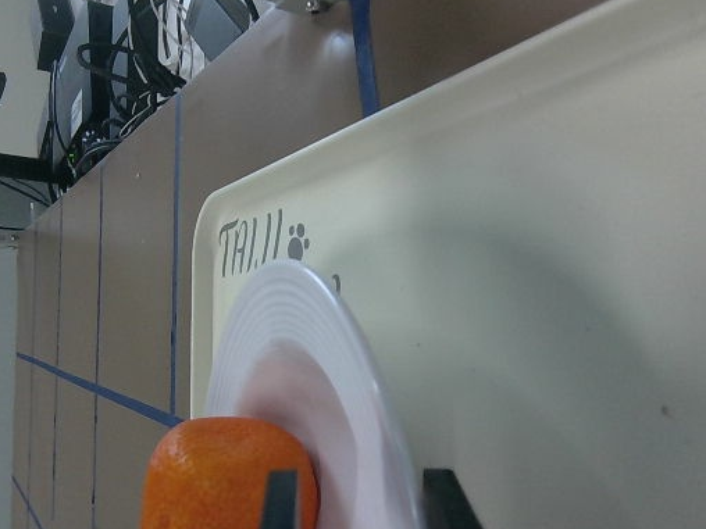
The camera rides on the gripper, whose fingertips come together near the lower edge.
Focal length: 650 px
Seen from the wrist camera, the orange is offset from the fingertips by 41 millimeters left.
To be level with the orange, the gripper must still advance 44 millimeters.
